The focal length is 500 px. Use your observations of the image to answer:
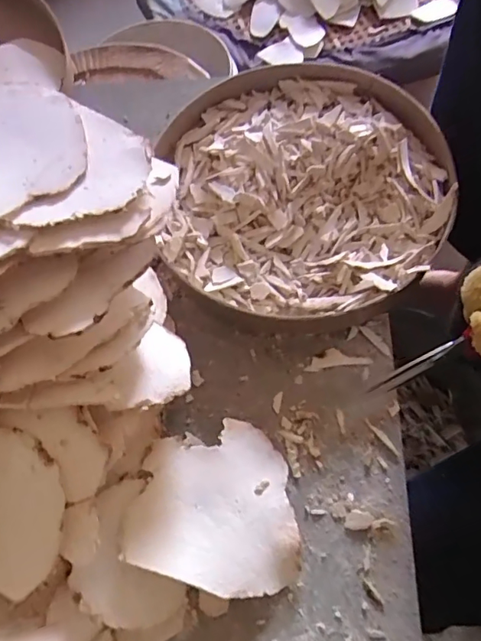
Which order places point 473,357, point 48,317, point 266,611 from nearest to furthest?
1. point 48,317
2. point 266,611
3. point 473,357

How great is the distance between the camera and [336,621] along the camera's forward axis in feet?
1.28

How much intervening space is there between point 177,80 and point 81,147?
296 millimetres

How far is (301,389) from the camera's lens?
0.46m

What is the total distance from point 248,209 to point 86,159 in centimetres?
18.9

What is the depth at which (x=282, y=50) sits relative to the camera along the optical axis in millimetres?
924

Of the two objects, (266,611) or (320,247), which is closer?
(266,611)

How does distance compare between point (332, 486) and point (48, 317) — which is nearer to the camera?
point (48, 317)

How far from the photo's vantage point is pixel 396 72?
894 millimetres

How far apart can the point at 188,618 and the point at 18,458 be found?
184 millimetres

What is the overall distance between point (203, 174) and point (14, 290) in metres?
0.26

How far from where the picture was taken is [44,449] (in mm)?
354

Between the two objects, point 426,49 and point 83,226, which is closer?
point 83,226

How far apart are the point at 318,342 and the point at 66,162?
0.879ft

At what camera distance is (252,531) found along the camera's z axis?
404 mm

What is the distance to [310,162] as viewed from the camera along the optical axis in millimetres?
506

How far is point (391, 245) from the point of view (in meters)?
0.48

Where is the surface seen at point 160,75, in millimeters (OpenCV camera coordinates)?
(-100, -308, 620)

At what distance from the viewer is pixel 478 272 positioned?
37.1 cm

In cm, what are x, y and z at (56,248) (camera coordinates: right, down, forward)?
(-12.3, -4.8, 33.2)

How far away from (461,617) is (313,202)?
17.14 inches

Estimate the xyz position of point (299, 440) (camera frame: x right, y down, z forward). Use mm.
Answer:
(51, 104, 443)

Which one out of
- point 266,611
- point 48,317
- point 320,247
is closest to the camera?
point 48,317
